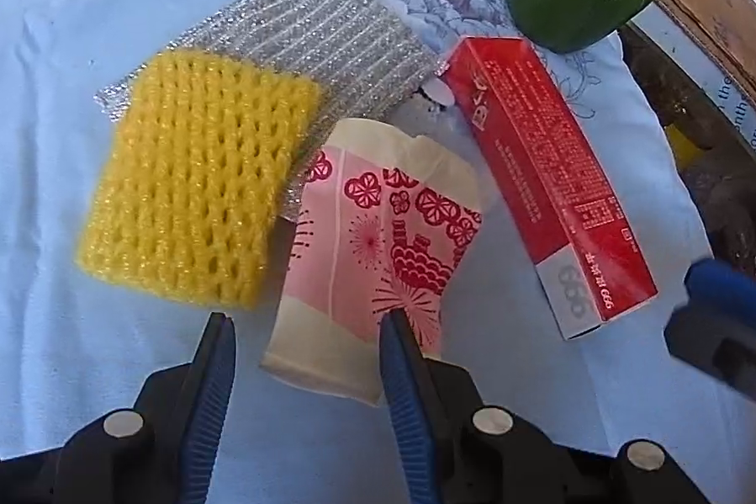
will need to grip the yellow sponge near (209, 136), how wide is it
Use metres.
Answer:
0.05 metres
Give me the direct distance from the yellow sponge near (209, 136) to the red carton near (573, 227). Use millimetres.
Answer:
135 millimetres
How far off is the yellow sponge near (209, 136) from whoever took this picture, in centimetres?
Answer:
15 centimetres
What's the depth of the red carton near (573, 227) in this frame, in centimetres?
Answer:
18 centimetres
